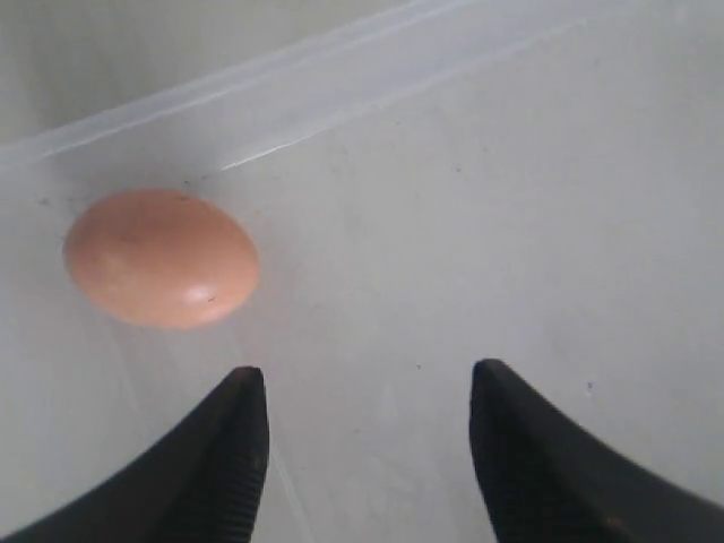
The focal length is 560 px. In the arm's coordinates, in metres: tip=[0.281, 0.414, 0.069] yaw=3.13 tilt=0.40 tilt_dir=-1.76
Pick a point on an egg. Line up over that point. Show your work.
Egg: pixel (162, 257)
Spot straight below the gripper: (341, 350)
Gap right in the picture ≈ -0.053 m
Gap up in the picture ≈ 0.032 m
Picture right, in the arm's axes = (cos(yaw), sin(yaw)) = (cos(3.13), sin(3.13)) = (-1.000, 0.012)
Picture up, in the arm's axes = (-sin(yaw), cos(yaw)) = (-0.012, -1.000)
Move = gap right × picture right + gap up × picture up = -0.053 × (-1.000, 0.012) + 0.032 × (-0.012, -1.000) = (0.053, -0.033) m
Goal = tip + move = (0.281, 0.414) + (0.053, -0.033) = (0.334, 0.381) m
Distance to move = √(0.053² + (-0.033)²) = 0.062 m
Lined up before the move (within 0.02 m)? 0.062 ≥ 0.02, so no
